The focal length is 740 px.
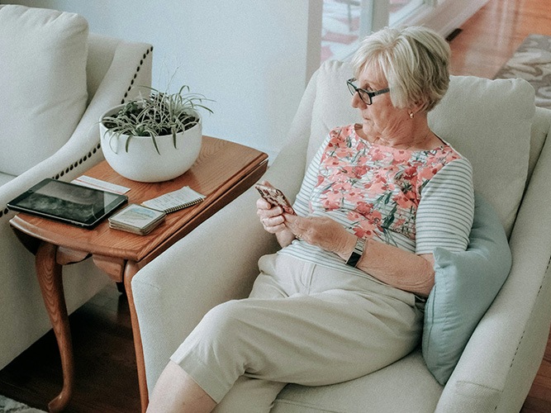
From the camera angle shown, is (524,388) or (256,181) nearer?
(524,388)

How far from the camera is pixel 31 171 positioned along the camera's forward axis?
2.04 m

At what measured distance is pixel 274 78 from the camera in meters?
2.98

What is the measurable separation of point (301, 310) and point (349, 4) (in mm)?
2499

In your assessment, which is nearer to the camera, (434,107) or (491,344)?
(491,344)

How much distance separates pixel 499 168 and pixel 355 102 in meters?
0.38

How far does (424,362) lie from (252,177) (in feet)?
2.57

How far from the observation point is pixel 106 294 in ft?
8.18

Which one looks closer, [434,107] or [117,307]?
[434,107]

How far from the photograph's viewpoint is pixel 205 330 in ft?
4.83

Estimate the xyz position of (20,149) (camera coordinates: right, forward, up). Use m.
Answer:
(-0.79, 2.30, 0.18)

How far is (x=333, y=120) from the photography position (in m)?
1.99

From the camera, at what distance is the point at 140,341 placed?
5.76 feet

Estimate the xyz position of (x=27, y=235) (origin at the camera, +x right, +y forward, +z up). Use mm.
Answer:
(-625, 1868, -74)

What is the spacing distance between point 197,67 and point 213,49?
0.37 feet

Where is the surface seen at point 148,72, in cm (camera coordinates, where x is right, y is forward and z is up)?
(-41, 240, 44)

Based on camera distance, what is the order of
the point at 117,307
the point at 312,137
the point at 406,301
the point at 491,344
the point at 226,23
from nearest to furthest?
the point at 491,344 → the point at 406,301 → the point at 312,137 → the point at 117,307 → the point at 226,23

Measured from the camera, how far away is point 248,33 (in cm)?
294

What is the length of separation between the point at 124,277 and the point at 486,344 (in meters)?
0.84

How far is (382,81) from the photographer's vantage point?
5.68 feet

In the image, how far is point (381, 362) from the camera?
1.59m

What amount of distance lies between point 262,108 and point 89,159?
1058 millimetres

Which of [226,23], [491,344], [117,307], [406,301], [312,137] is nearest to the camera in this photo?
[491,344]
